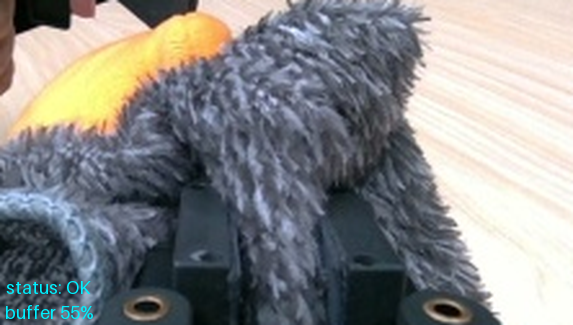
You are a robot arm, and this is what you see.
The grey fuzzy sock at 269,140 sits 9 cm from the camera.
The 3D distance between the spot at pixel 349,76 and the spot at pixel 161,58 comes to 9 cm.
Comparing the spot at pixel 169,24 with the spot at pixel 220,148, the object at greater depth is the spot at pixel 169,24.
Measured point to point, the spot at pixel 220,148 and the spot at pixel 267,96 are 1 cm apart.
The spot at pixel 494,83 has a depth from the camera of 34 cm.
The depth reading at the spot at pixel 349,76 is 9 cm.
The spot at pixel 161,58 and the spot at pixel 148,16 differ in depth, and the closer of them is the spot at pixel 161,58.
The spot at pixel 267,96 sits 9 cm from the camera.
